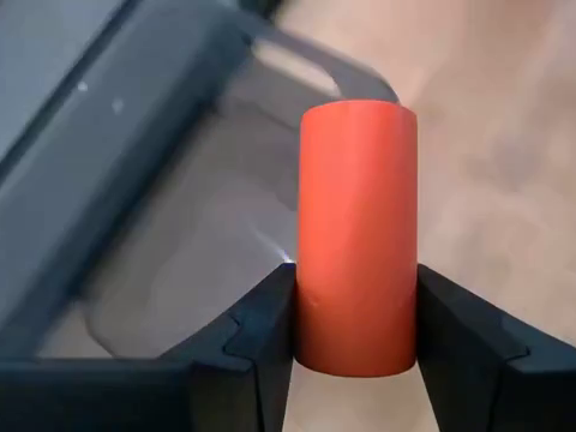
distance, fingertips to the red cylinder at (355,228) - 3 centimetres
